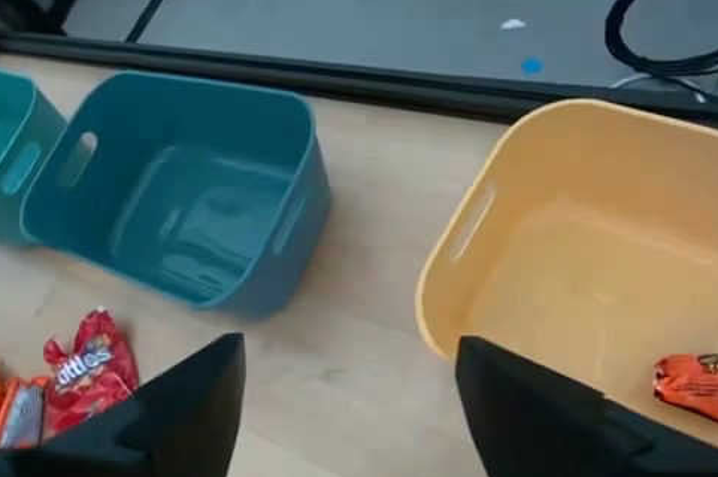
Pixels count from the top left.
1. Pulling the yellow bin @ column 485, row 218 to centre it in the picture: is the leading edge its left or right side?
Left
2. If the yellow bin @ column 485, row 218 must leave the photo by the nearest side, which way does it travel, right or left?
Right
